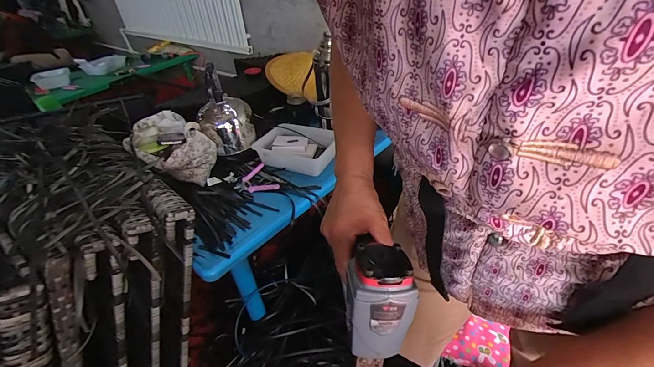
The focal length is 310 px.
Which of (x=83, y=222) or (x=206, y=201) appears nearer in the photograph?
(x=83, y=222)

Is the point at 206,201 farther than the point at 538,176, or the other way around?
the point at 206,201

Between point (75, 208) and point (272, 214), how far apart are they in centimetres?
45.7

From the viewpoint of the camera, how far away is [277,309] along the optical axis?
110.5 centimetres

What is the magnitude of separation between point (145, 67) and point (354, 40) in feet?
8.84

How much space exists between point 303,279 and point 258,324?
22.3cm

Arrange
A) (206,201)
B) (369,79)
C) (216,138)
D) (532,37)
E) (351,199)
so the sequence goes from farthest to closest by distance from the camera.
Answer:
(216,138)
(206,201)
(351,199)
(369,79)
(532,37)

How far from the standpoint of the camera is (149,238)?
680mm

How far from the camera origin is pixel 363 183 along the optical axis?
1.262 feet

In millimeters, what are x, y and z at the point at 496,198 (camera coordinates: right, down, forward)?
(86, 8, 156)

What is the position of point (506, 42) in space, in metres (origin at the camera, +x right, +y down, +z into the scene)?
(0.077, -0.060, 0.131)

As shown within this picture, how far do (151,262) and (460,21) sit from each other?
0.78 m

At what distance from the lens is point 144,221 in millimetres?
668

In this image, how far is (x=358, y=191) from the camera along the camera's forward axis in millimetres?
380

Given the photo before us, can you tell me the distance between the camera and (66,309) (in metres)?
0.66

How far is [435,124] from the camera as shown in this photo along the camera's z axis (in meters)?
0.17

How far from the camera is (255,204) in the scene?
37.01 inches

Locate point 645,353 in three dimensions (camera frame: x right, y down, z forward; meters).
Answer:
(0.216, 0.116, 0.209)

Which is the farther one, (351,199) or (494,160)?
(351,199)

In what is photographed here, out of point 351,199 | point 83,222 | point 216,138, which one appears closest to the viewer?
point 351,199

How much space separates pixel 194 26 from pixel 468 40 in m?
2.59

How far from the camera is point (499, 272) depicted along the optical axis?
10.52 inches

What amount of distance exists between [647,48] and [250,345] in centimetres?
115.1
